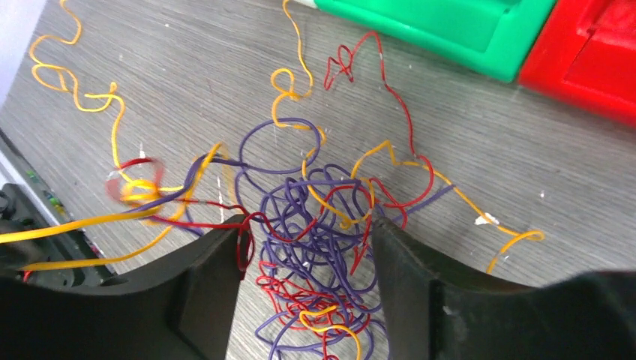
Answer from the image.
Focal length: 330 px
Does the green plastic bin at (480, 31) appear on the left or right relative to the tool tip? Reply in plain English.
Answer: Right, I think.
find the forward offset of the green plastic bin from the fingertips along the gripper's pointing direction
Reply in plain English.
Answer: Estimated 58mm.
